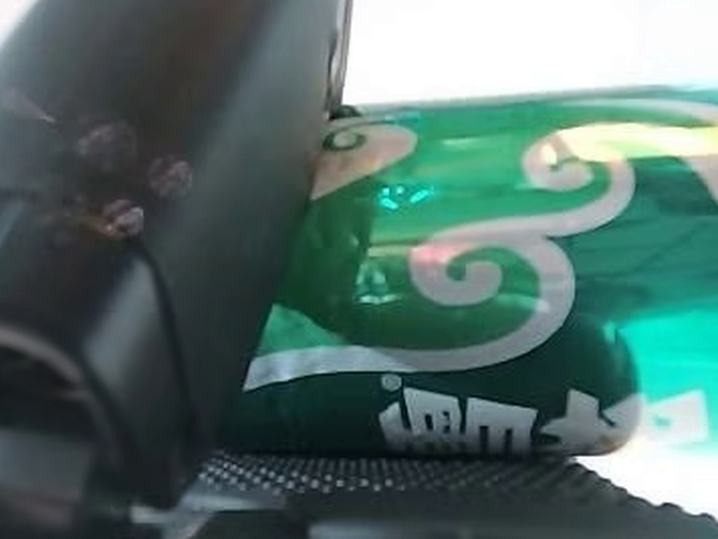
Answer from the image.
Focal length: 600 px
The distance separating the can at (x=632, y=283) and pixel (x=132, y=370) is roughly 0.060 meters.
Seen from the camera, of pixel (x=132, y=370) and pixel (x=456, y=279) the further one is pixel (x=456, y=279).
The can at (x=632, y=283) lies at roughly 0.078 meters from the camera.
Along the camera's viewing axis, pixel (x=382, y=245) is 0.076 meters out.
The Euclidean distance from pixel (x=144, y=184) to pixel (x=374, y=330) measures 0.034 meters.
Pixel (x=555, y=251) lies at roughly 0.076 meters from the camera.
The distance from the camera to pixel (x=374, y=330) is 0.077 meters.
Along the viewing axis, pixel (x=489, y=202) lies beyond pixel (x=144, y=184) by 0.022 meters.
